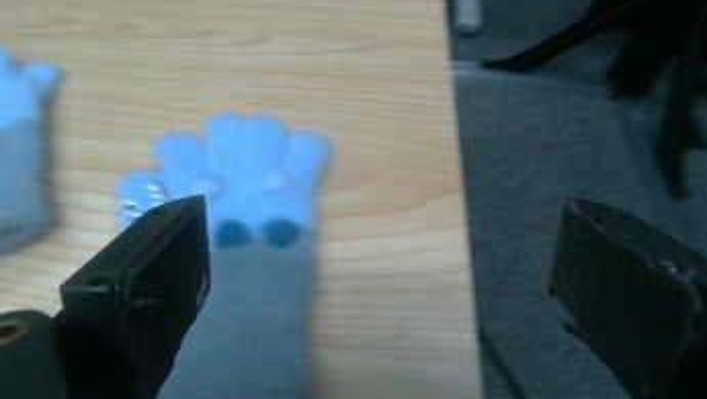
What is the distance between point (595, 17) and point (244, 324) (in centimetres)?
123.6

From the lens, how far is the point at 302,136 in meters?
0.206

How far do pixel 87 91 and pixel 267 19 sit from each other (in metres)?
0.113

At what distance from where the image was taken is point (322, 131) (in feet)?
0.713

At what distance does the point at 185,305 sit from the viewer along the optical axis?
84mm

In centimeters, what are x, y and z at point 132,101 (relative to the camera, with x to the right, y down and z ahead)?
(-11.3, -5.0, 22.1)

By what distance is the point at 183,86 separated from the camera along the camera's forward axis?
23.1 centimetres

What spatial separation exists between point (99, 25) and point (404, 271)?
234mm

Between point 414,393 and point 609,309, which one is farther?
point 414,393

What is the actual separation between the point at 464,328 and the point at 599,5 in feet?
4.181

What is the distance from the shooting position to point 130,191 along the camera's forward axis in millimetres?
177

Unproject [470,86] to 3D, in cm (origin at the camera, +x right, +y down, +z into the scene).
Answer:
(31.2, -30.2, 120.8)

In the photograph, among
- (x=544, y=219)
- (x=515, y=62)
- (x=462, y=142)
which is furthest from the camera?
(x=515, y=62)

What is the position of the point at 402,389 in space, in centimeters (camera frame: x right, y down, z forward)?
(1.6, 6.3, 14.7)

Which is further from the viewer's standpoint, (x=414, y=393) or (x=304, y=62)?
(x=304, y=62)

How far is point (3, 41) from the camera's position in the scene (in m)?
0.244

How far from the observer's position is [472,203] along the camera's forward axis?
38.17 inches

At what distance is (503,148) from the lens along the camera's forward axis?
42.31 inches

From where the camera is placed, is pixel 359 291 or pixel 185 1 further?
pixel 185 1

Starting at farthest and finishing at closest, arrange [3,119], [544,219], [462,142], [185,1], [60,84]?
[462,142] > [544,219] > [185,1] > [60,84] > [3,119]

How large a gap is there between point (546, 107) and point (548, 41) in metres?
0.168

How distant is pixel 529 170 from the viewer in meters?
1.038

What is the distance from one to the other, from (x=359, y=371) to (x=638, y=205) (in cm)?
105.2
